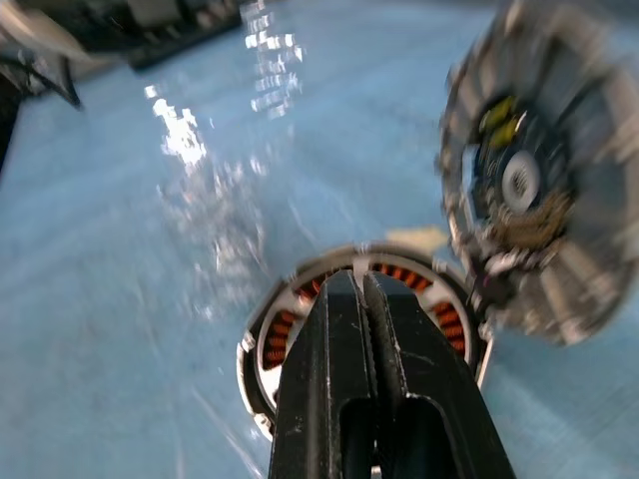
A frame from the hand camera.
Is the spot at pixel 593,436 more in the foreground than the spot at pixel 591,31?
No.

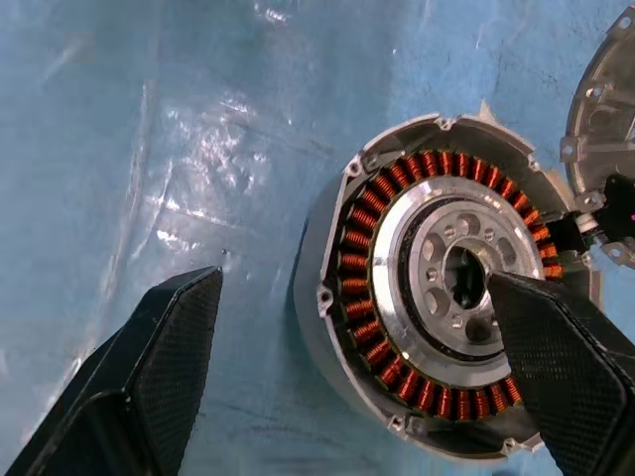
Is the spot at pixel 506,86 more in the foreground than the spot at pixel 173,360?
No.

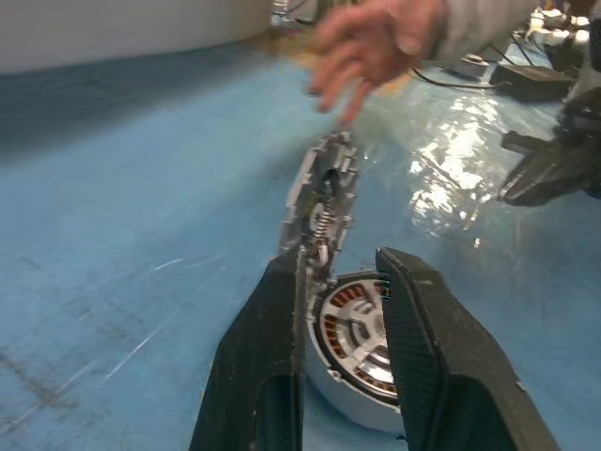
Is the spot at pixel 478,377 more in the foreground than the spot at pixel 79,211?
Yes.

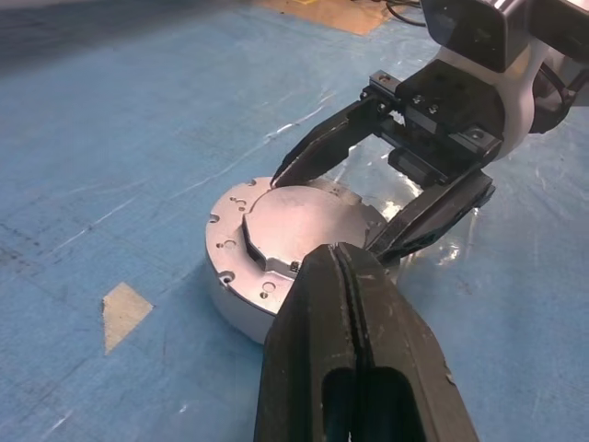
Is the spot at pixel 197,160 more in the foreground than the spot at pixel 434,133?
No.

